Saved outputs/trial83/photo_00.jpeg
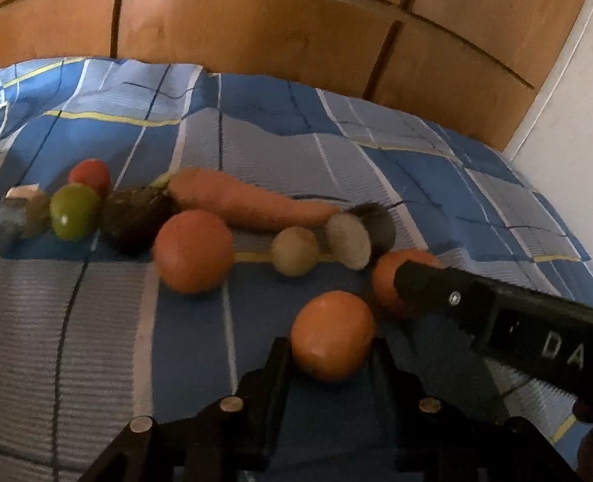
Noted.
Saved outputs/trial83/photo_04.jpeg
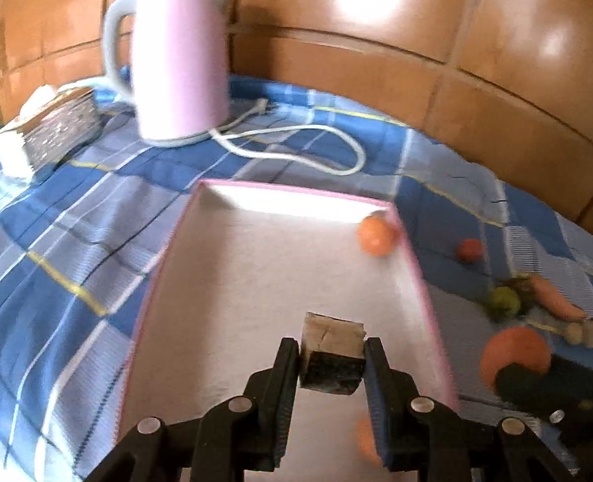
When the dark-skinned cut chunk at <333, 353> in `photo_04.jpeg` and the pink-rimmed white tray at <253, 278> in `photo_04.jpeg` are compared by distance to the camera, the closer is the dark-skinned cut chunk.
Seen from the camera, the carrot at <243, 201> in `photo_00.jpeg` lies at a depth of 172 millimeters.
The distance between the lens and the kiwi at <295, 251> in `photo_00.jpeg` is 152 millimeters.
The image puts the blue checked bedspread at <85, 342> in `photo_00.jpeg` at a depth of 104 millimeters.
